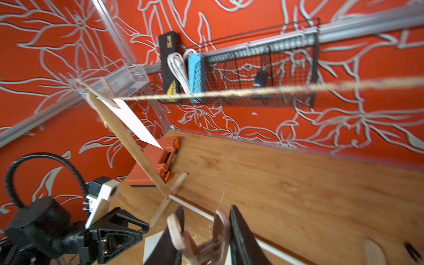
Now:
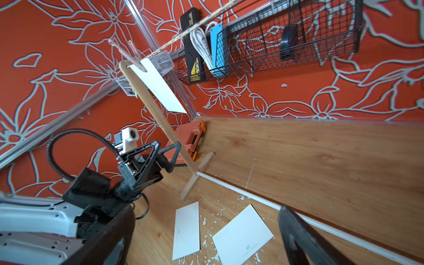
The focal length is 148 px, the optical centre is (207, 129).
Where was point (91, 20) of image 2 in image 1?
[50, 22]
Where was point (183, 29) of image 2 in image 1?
[160, 48]
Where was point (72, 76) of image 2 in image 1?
[20, 86]
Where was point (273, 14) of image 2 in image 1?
[248, 55]
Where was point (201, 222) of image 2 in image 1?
hidden
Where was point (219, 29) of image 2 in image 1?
[197, 58]
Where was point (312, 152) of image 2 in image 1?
[275, 179]
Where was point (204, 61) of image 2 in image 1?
[181, 85]
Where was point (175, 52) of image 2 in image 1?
[151, 66]
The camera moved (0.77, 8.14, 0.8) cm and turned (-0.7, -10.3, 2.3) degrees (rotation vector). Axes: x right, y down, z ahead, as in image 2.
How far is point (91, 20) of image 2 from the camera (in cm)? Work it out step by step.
In image 1: (50, 22)
Lens distortion: small, but non-square pixels can throw off triangulation
Estimated depth ~ 65.4 cm
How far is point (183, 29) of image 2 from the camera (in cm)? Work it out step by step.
In image 1: (160, 48)
Lens distortion: small, but non-square pixels can throw off triangulation
Estimated depth ~ 60.9 cm
